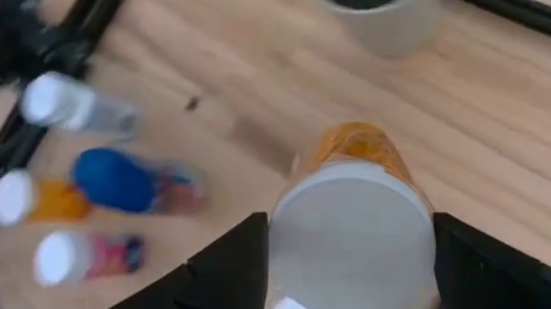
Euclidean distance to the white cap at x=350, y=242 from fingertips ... 0.4 cm
